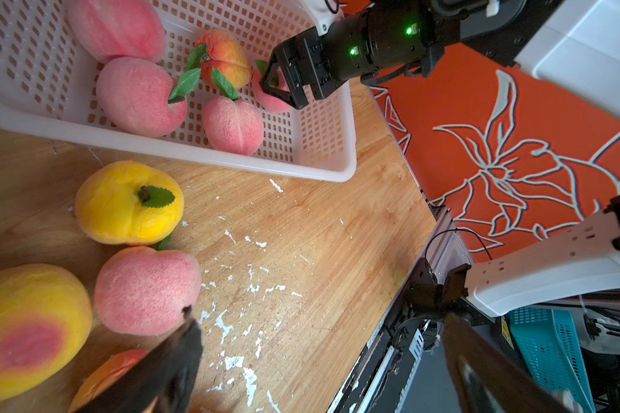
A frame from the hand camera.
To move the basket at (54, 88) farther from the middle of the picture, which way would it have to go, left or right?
left
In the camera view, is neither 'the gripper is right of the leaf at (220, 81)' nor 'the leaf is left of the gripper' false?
yes
